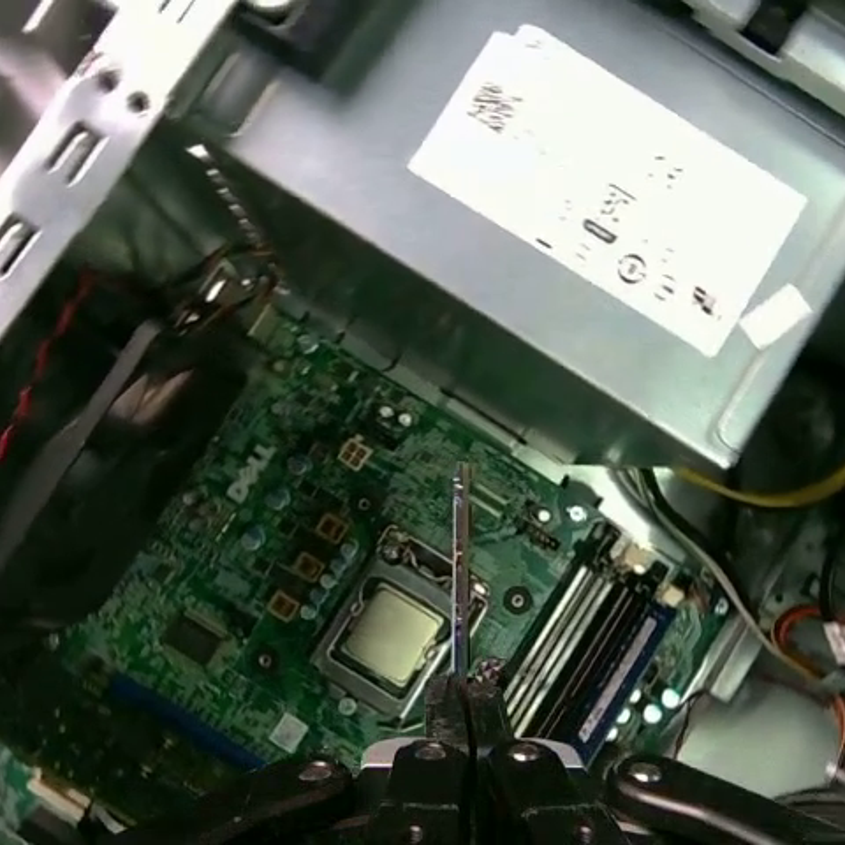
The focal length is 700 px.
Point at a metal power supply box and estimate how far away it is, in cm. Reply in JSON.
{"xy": [569, 212], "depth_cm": 15.2}
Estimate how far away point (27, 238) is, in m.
0.133
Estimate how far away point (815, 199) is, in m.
0.154
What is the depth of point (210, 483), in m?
0.287
